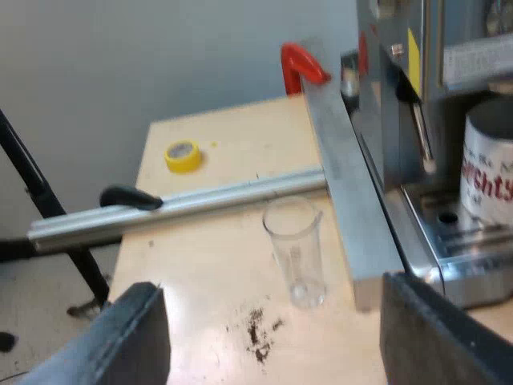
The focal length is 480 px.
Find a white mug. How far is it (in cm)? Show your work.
Location: (490, 172)
Edge pixels: (486, 101), (486, 224)
Apparent span = 224 − 101 = 123 px
True span ≈ 11.9 cm
Depth = focal length × true span ÷ apparent span = 480 × 11.9 ÷ 123 = 46.4 cm
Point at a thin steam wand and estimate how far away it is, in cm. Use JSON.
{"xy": [419, 132], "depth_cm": 49.4}
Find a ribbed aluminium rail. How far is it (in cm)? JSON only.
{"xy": [184, 205], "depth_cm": 64.5}
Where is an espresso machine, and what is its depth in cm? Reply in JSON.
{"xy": [385, 97], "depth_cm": 48.0}
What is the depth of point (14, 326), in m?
1.677
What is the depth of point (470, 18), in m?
0.313
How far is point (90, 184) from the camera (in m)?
1.210
